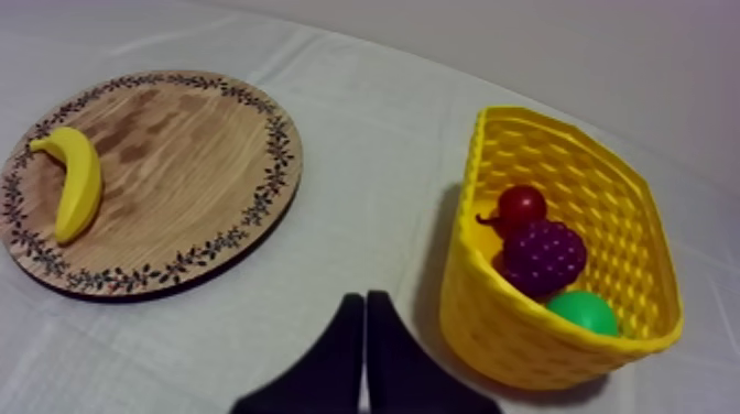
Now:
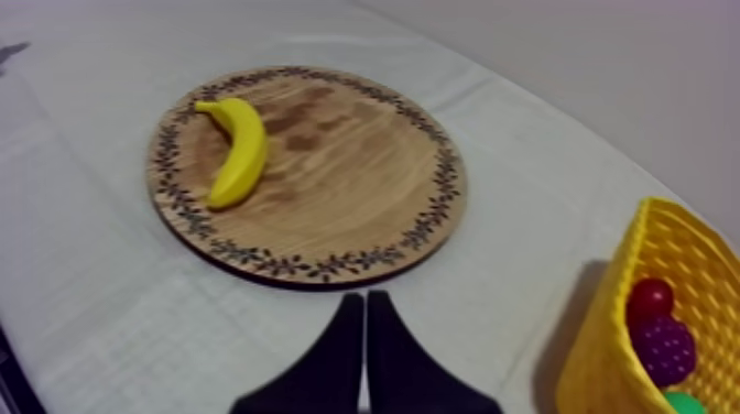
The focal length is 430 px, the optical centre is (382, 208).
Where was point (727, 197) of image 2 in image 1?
[587, 89]
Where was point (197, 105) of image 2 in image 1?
[32, 145]
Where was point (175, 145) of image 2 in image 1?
[19, 192]
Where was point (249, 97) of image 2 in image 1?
[79, 122]
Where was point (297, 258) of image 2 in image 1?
[147, 267]
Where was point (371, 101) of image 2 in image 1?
[196, 91]
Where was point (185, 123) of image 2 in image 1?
[25, 167]
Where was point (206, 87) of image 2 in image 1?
[39, 124]
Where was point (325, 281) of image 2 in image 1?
[176, 282]
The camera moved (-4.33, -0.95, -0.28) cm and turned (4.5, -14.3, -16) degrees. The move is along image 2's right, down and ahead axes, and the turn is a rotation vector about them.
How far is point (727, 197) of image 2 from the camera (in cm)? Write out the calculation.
Same point in image 1: (587, 89)
Lens distortion: too large to triangulate
Depth by eye ≈ 48.8 cm
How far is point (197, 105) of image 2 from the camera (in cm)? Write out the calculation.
Same point in image 1: (32, 145)
Lens distortion: too large to triangulate
Depth by eye ≈ 39.4 cm
